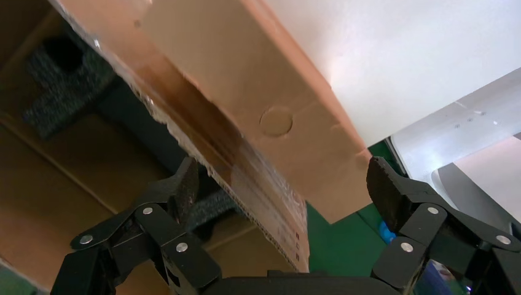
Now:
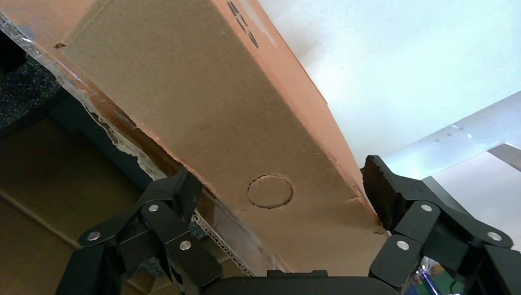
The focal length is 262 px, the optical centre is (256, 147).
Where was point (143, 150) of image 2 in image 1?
[171, 117]
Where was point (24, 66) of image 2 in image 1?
[81, 68]
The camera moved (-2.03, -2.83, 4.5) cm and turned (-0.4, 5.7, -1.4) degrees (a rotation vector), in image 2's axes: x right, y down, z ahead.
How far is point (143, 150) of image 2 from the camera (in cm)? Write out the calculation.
Same point in image 1: (171, 117)
Lens distortion: small
Corrected for the turn = (171, 117) rotated by (0.4, -5.7, 1.4) degrees = (142, 111)
Shift in y = 111 − 150 = -39 px
Pixels from centre = 111 − 147 = -36 px
Depth = (focal length × move down − pixels from centre × move ahead) ÷ shift = (262 × (-2.83) − (-36) × 4.5) ÷ (-39) = (-741.46 − (-162)) ÷ (-39) = -579.46 ÷ (-39) = 14.9 cm
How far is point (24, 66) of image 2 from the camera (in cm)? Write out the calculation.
Same point in image 1: (81, 68)
Lens distortion: too large to triangulate
Estimated depth ≈ 29.1 cm
